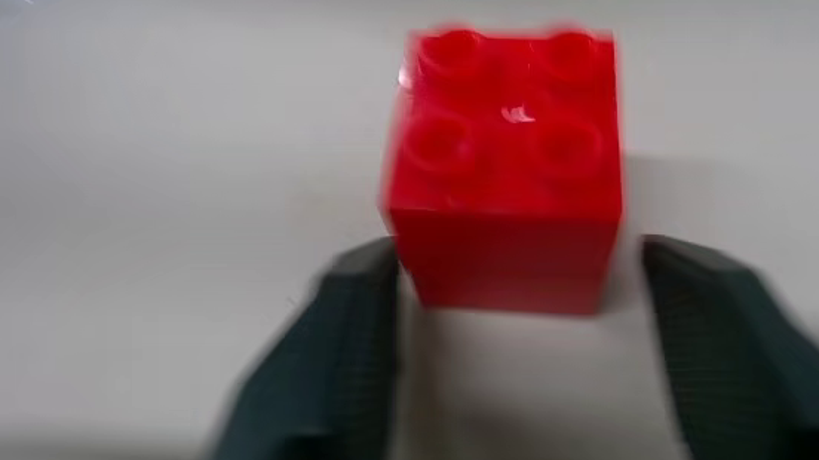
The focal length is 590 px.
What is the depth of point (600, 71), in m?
0.088
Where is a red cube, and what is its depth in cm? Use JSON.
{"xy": [502, 186], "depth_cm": 7.9}
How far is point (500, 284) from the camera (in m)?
0.095
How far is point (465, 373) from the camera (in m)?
0.097
